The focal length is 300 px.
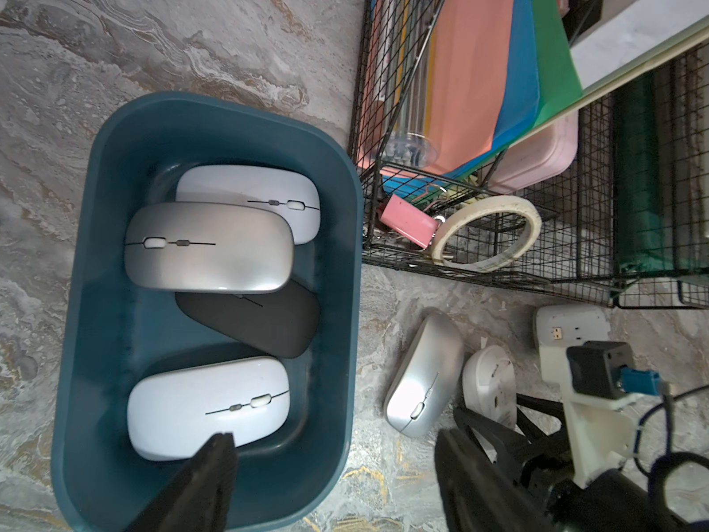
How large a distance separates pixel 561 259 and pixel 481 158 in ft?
0.751

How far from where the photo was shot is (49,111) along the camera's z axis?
7.85 inches

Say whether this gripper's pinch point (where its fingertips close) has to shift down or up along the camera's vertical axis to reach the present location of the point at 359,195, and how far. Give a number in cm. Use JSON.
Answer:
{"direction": "up", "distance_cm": 9.9}

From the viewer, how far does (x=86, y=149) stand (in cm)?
20.6

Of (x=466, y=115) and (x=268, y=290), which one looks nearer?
(x=268, y=290)

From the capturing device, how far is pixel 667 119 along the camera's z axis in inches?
9.71

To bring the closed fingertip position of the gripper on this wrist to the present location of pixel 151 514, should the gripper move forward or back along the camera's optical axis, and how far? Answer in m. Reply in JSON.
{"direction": "back", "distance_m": 0.036}

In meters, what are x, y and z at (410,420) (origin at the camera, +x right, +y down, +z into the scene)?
(0.049, 0.129, 0.268)

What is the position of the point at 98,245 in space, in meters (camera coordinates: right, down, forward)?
(-0.146, -0.011, 0.160)

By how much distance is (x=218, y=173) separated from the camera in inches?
8.58

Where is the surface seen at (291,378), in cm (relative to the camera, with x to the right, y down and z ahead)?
(-5.3, 8.9, 24.6)

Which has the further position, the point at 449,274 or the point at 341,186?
the point at 449,274

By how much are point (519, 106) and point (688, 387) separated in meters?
0.536

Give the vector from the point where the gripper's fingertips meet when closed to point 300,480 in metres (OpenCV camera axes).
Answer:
(-0.032, 0.088, 0.108)

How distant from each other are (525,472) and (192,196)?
31.2 cm

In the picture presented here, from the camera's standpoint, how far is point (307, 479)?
20.1cm

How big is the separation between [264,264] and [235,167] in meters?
0.078

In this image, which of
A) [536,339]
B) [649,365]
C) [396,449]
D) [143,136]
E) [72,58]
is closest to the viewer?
[143,136]

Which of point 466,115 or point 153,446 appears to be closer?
point 153,446

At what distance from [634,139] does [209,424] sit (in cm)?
39.6

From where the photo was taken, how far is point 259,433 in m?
0.216

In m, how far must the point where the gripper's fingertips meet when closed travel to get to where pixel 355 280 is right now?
0.122

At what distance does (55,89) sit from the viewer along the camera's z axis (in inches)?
7.95

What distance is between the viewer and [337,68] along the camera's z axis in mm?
287

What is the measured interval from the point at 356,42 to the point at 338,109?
6.9cm

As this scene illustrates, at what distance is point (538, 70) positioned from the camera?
0.662ft

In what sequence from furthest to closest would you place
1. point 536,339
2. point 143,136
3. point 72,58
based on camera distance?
point 536,339
point 72,58
point 143,136
